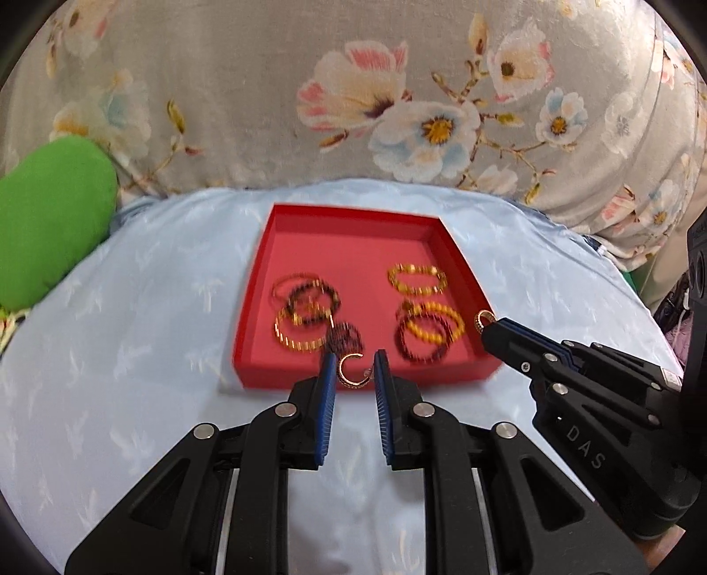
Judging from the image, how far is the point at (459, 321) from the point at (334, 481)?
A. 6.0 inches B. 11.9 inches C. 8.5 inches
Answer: C
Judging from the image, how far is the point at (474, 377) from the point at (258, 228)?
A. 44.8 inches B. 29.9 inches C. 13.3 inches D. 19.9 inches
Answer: C
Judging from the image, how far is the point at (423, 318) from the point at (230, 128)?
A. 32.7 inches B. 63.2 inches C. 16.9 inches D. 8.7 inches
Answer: C
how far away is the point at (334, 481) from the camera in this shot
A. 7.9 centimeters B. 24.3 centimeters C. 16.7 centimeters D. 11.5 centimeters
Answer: C
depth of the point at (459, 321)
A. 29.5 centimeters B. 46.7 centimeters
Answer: A
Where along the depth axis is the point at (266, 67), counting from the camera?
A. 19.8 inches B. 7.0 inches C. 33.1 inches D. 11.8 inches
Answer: D
